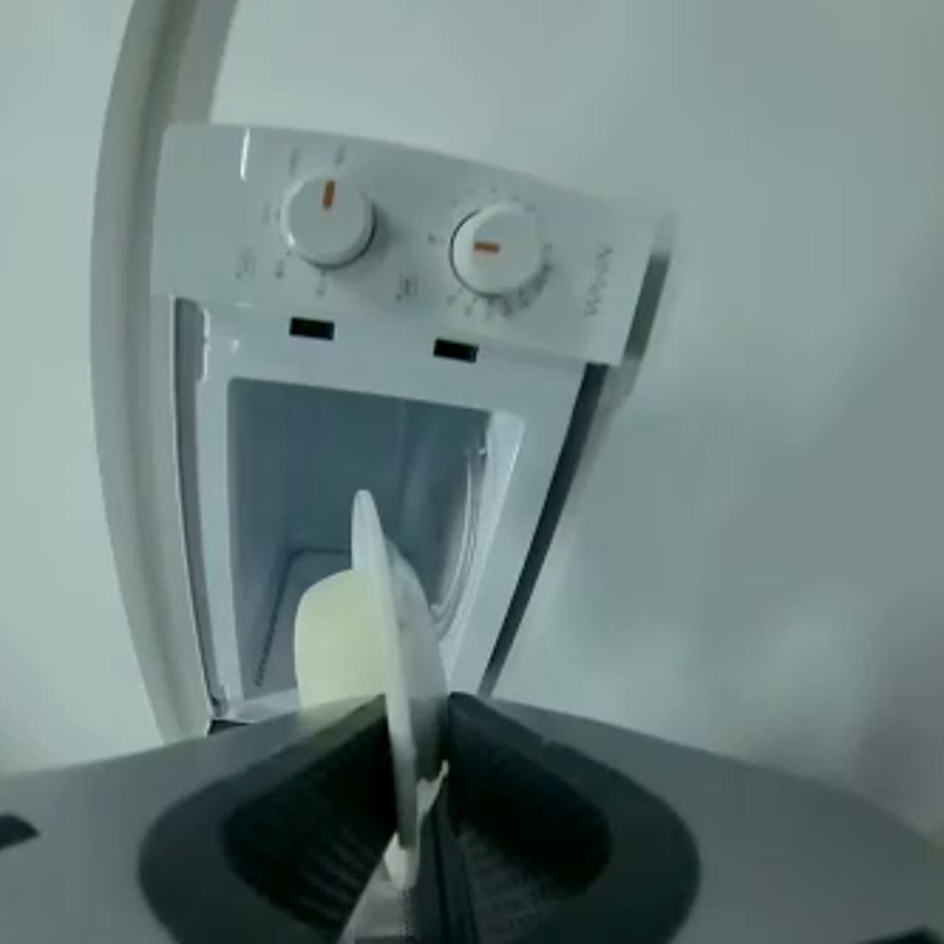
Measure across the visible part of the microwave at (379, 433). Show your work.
Actual span ≈ 24.2 cm
Edge pixels: (170, 421), (572, 445)
Span in the image = √((572 − 170)² + (445 − 421)²) = 403 px
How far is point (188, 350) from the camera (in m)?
0.207
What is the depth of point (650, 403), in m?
0.210
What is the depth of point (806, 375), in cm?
12.1
